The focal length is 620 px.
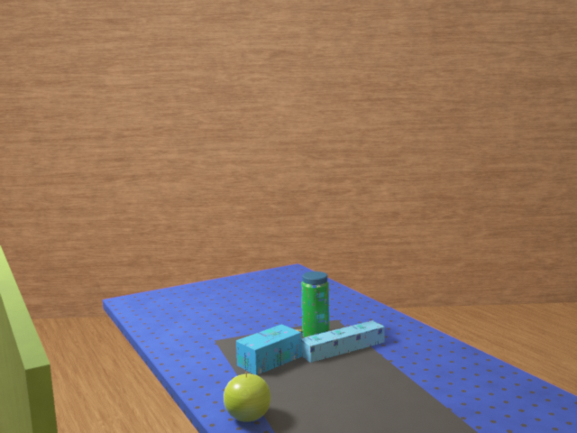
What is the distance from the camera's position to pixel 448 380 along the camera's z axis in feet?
4.004

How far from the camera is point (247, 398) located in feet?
3.454

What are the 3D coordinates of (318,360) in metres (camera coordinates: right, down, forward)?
(0.065, 0.308, 1.319)

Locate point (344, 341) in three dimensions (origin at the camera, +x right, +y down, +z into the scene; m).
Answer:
(0.123, 0.272, 1.345)

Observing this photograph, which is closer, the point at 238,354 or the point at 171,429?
the point at 238,354

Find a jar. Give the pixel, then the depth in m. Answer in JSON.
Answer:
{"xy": [315, 303], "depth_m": 1.392}

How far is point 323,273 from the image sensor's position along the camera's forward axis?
1417 mm

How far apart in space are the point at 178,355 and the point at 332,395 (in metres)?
0.377

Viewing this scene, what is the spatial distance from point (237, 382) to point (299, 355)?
0.285 m

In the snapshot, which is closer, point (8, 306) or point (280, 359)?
point (8, 306)

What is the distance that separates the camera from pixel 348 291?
1747mm

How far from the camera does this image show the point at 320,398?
1.162m

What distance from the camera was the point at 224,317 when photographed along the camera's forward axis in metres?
1.579

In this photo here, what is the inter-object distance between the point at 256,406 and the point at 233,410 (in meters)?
0.042

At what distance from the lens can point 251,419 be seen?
1066mm

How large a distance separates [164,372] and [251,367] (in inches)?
7.19

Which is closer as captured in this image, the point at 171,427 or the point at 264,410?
the point at 264,410

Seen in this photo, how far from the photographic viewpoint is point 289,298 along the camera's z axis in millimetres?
1707

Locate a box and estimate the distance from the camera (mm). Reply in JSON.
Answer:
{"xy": [342, 341], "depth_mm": 1341}
